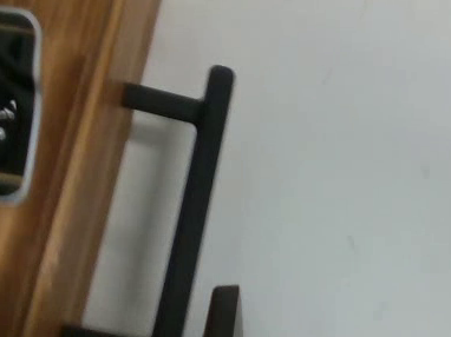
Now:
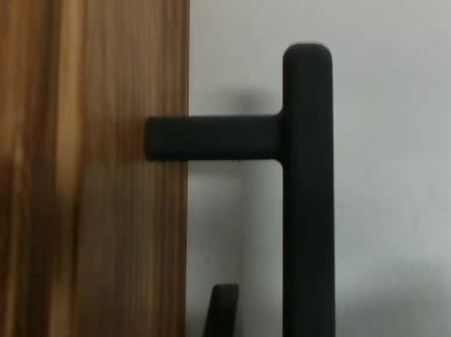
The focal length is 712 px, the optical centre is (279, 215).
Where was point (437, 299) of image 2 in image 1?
[267, 249]
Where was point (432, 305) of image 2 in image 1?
[264, 252]
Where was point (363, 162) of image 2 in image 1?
[242, 162]
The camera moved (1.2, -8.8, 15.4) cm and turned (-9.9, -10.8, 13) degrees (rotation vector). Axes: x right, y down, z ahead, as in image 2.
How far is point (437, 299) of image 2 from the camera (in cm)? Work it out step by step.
Same point in image 1: (267, 249)
Lens distortion: small
With the camera's turn undone = (267, 249) rotated by (9.9, 10.8, -13) degrees = (396, 112)
Shift in y = 112 - 299 = -187 px
Pixels from centre = 112 - 215 = -103 px
Depth = (focal length × move down - pixels from centre × move ahead) / shift = (712 × (-8.8) - (-103) × 15.4) / (-187) = (-6265.6 - (-1586.2)) / (-187) = -4679.4 / (-187) = 25.0 cm
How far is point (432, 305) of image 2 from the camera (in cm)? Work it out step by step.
Same point in image 1: (264, 252)
Lens distortion: small
With the camera's turn undone = (264, 252) rotated by (9.9, 10.8, -13) degrees = (394, 116)
Shift in y = 116 - 305 = -189 px
Pixels from centre = 116 - 215 = -99 px
Depth = (focal length × move down - pixels from centre × move ahead) / shift = (712 × (-8.8) - (-99) × 15.4) / (-189) = (-6265.6 - (-1524.6)) / (-189) = -4741 / (-189) = 25.1 cm
